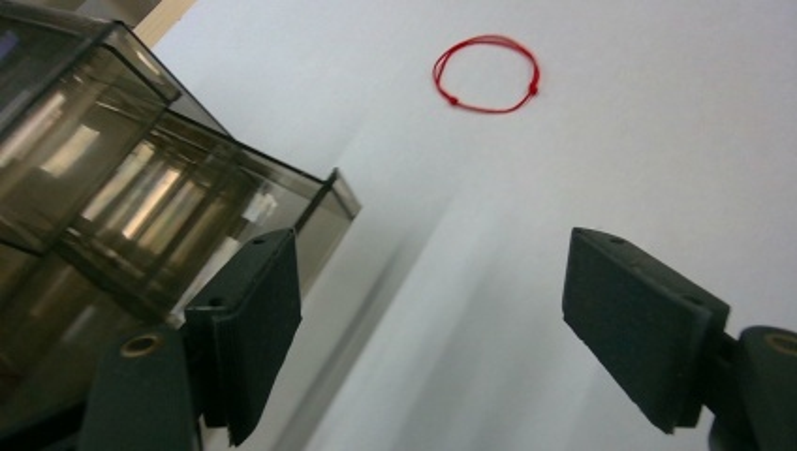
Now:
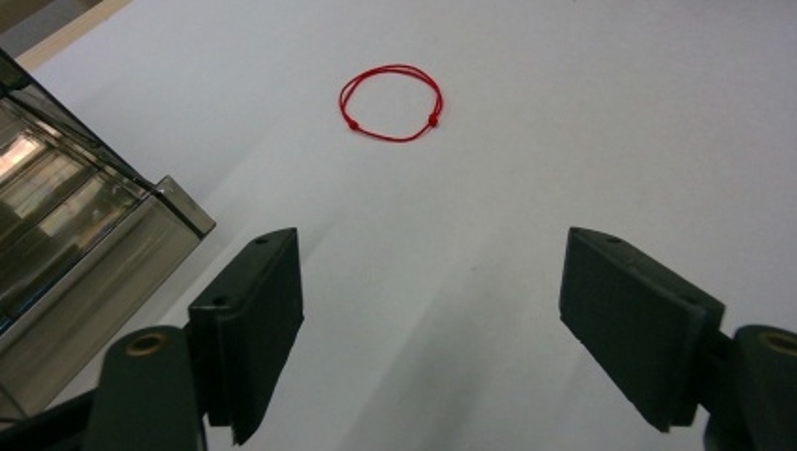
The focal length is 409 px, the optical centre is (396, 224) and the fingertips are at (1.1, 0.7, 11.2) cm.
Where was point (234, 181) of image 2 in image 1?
[345, 164]
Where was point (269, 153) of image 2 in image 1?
[374, 134]
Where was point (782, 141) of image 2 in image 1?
out of view
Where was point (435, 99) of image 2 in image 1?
[531, 67]
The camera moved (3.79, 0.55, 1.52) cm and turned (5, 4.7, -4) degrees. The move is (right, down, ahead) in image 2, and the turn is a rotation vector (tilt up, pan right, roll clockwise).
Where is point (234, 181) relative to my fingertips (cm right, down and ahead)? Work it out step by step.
In image 1: (345, 164)
Lens distortion: small
Without the rotation = (345, 164) rotated by (-5, -4.7, 4) degrees = (314, 195)
Disparity in x = 314 - 234 = 80 px
Pixels from centre = 314 - 396 = -82 px
Depth = (focal length × move right - pixels from centre × move ahead) / disparity = (409 × 3.79 - (-82) × 1.52) / 80 = (1550.11 - (-124.64)) / 80 = 1674.75 / 80 = 20.9 cm
Right of the camera = (x - centre x) × depth / focal length = (234 - 396) × 20.9 / 409 = -8.3 cm
Down from the camera = (y - centre y) × depth / focal length = (181 - 224) × 20.9 / 409 = -2.2 cm
Offset = (right, down, depth) - fingertips = (-8.3, -2.2, 20.9) - (1.1, 0.7, 11.2) = (-9.4, -2.9, 9.7) cm
Between the fingers? no
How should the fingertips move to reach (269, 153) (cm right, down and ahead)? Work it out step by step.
In image 1: (374, 134)
Lens distortion: small
Without the rotation = (374, 134) rotated by (-5, -4.7, 4) degrees = (346, 168)
Disparity in x = 346 - 269 = 77 px
Pixels from centre = 346 - 396 = -50 px
Depth = (focal length × move right - pixels from centre × move ahead) / disparity = (409 × 3.79 - (-50) × 1.52) / 77 = (1550.11 - (-76)) / 77 = 1626.11 / 77 = 21.1 cm
Right of the camera = (x - centre x) × depth / focal length = (269 - 396) × 21.1 / 409 = -6.6 cm
Down from the camera = (y - centre y) × depth / focal length = (153 - 224) × 21.1 / 409 = -3.7 cm
Offset = (right, down, depth) - fingertips = (-6.6, -3.7, 21.1) - (1.1, 0.7, 11.2) = (-7.7, -4.4, 9.9) cm
Between the fingers? no
